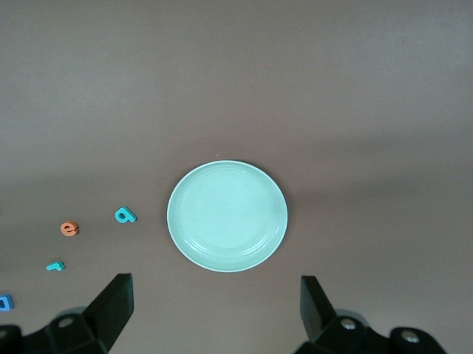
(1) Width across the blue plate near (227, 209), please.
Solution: 0.197 m
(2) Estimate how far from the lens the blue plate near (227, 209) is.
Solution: 0.490 m
